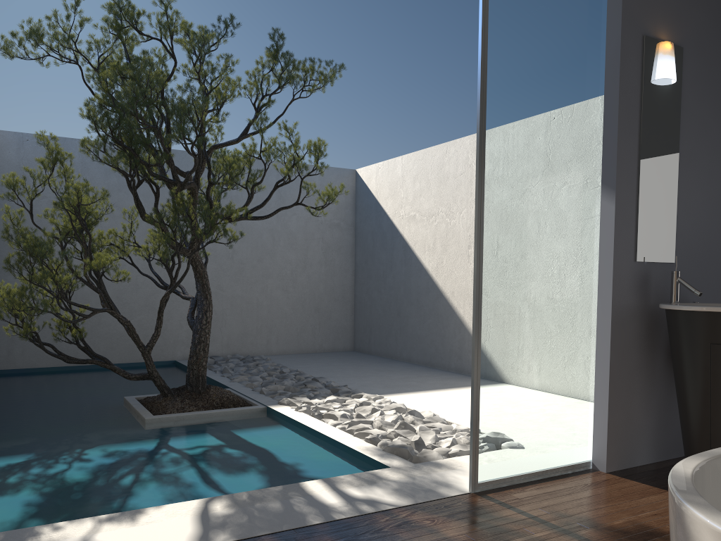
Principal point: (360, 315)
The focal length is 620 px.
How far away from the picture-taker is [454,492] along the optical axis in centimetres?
322

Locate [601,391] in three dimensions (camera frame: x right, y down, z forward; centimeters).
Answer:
(139, 43, 358)

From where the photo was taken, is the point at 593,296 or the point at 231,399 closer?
the point at 593,296

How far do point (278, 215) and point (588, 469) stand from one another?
20.4ft

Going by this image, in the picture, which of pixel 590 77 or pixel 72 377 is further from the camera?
pixel 72 377

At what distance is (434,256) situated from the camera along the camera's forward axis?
7.74 metres

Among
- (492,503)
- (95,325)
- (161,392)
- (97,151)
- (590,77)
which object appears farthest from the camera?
(95,325)

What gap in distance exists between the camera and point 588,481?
3.41 meters

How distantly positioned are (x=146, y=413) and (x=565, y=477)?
10.8 ft

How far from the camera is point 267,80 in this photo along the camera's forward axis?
5112 millimetres

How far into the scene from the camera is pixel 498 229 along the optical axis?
322 cm

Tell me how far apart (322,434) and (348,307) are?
5150 mm

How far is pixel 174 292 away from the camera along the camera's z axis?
5.71m

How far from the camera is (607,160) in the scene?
3.52 meters

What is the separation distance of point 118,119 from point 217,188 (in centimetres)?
147

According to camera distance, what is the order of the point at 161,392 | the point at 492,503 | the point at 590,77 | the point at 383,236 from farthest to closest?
the point at 383,236, the point at 161,392, the point at 590,77, the point at 492,503

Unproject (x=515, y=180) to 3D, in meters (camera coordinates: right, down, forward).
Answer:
(0.81, -0.71, 3.26)

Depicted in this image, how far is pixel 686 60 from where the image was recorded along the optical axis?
3721 mm

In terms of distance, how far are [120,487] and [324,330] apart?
6001 millimetres

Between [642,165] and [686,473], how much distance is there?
9.09 ft

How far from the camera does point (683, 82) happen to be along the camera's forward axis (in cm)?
371

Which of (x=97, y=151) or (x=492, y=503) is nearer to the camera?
(x=492, y=503)

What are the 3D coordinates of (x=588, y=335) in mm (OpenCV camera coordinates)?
(1316, 115, 3597)
